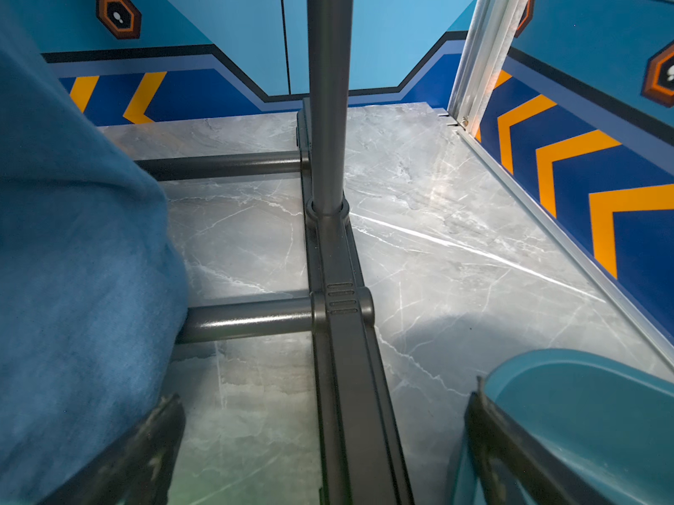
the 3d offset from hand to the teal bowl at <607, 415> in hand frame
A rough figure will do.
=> Right: 5 in, then down: 1 in, then forward: 1 in.
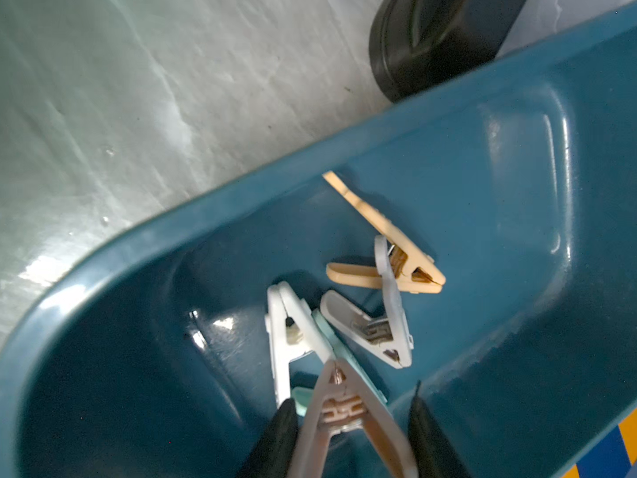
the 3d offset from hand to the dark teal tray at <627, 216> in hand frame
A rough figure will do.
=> Right: 6 in, then up: 1 in, then forward: 3 in.
